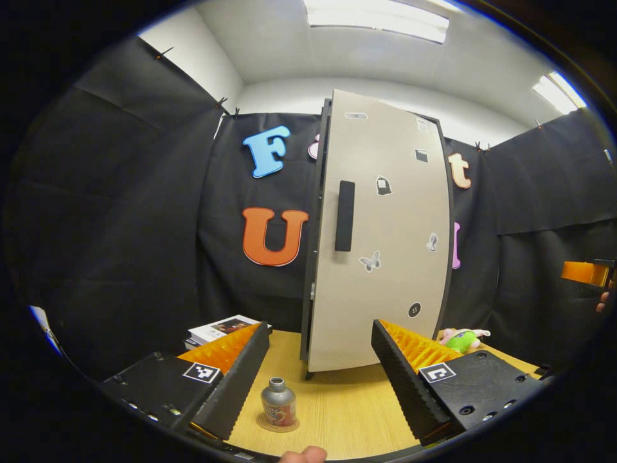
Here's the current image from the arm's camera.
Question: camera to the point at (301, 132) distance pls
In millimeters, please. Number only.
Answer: 1017

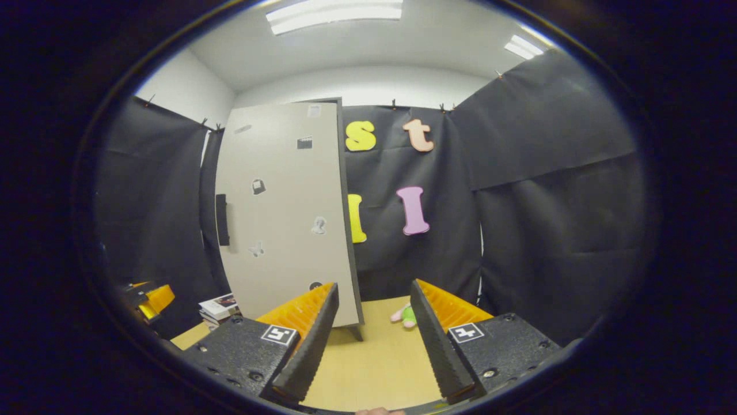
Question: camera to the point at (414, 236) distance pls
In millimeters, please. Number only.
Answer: 1229

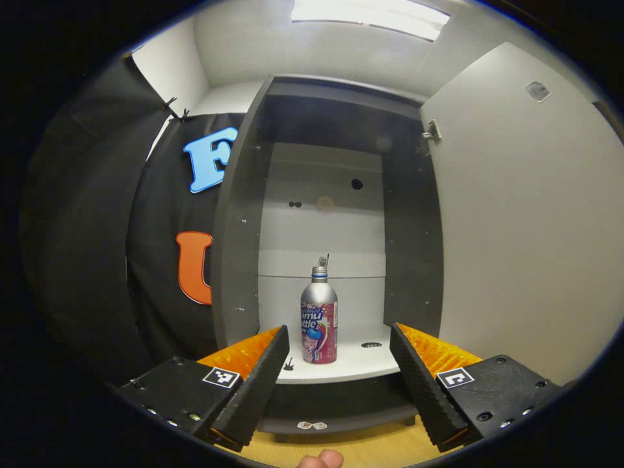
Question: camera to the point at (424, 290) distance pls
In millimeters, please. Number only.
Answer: 335

